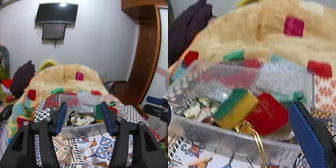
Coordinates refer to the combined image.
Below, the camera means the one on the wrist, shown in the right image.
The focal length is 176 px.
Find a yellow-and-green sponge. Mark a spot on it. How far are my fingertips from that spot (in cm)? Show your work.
Where the fingertips would meet: pixel (229, 107), depth ≈ 12.9 cm
Yellow-and-green sponge: pixel (235, 108), depth ≈ 24.5 cm
Ahead = object depth − fingertip depth = 24.5 − 12.9 = 11.6 cm
Right of the fingertips ≈ 0.9 cm
Down from the fingertips ≈ 3.4 cm
Total distance = √(ahead² + right² + down²) = √(11.6² + 0.9² + 3.4²) = 12.1 cm
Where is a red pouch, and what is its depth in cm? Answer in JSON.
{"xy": [269, 112], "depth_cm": 24.7}
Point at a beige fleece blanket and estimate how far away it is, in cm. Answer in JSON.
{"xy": [290, 41], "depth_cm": 64.2}
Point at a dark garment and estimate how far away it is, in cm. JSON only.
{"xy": [188, 27], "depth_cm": 92.7}
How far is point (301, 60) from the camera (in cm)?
57.0
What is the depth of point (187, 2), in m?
1.78
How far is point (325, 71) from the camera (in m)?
0.50
